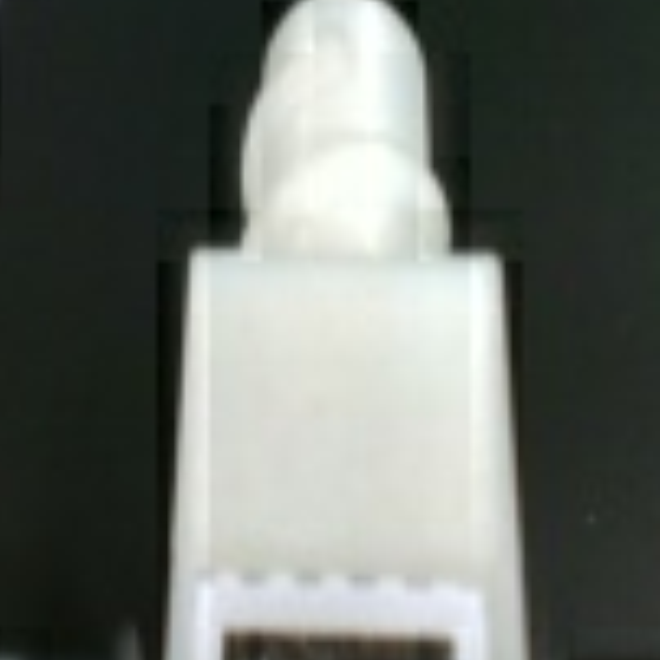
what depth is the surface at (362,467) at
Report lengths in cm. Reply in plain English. Close to 9.1 cm.
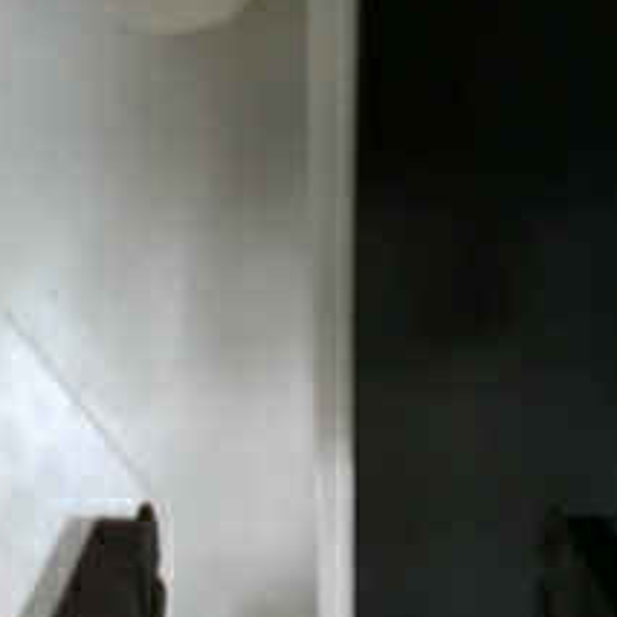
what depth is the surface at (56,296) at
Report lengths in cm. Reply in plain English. Close to 9.9 cm.
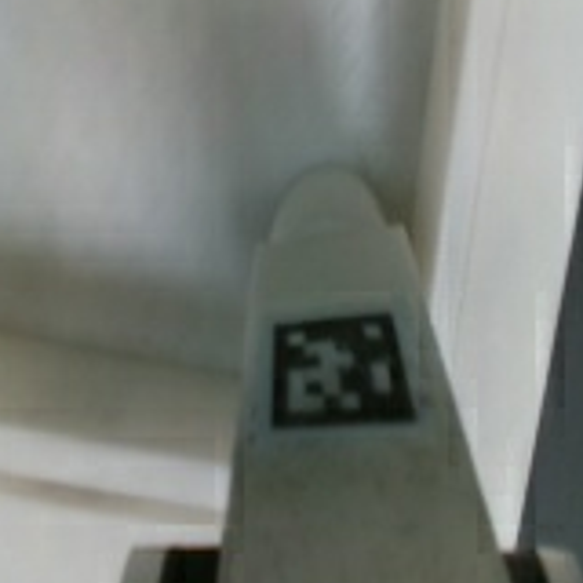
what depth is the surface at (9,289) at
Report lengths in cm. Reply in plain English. Close to 15.0 cm.
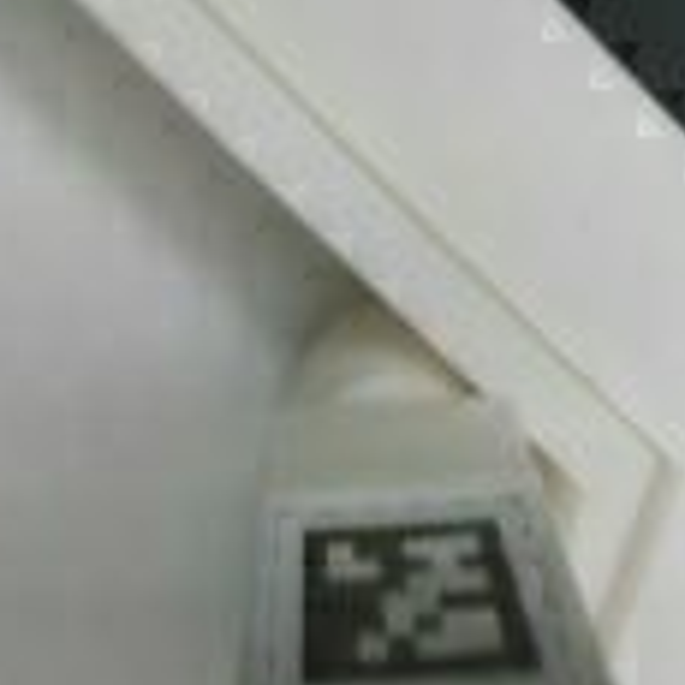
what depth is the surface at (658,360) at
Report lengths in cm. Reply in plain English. Close to 12.2 cm.
